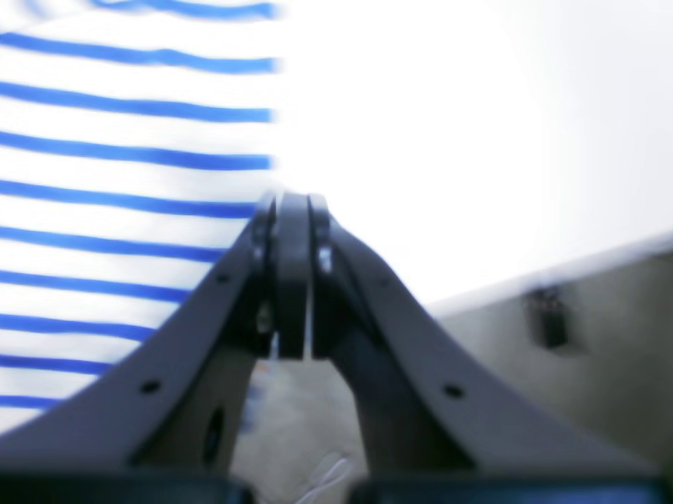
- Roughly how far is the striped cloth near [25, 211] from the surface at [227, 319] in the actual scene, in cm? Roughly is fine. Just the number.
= 12
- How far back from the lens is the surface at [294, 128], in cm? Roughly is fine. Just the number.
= 15
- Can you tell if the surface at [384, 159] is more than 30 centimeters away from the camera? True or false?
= false
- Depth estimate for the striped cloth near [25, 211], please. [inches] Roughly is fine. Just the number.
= 5
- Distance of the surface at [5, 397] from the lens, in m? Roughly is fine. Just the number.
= 0.14
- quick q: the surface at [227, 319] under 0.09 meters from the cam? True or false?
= true
